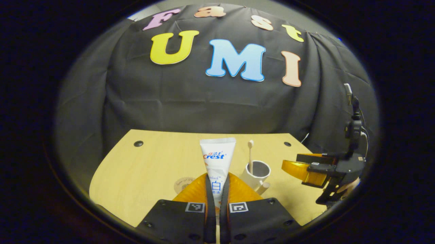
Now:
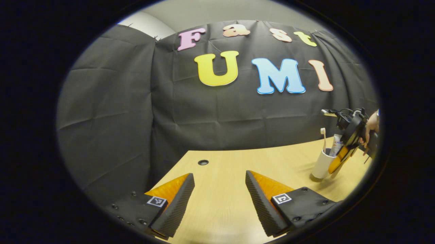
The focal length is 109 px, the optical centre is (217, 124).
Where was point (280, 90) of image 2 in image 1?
[233, 74]
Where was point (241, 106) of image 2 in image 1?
[184, 86]
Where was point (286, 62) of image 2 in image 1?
[252, 48]
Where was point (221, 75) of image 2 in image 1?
[172, 53]
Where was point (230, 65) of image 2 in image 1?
[185, 44]
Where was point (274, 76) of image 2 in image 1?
[230, 59]
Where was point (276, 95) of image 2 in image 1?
[227, 79]
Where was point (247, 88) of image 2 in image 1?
[196, 68]
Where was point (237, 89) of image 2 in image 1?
[185, 69]
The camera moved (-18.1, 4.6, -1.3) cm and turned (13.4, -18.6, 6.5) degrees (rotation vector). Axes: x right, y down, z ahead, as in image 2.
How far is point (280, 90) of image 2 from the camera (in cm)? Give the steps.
Match in image 1: (233, 74)
Lens distortion: too large to triangulate
Estimated depth ~ 68.6 cm
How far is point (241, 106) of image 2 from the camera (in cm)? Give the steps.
Match in image 1: (184, 86)
Lens distortion: too large to triangulate
Estimated depth ~ 74.5 cm
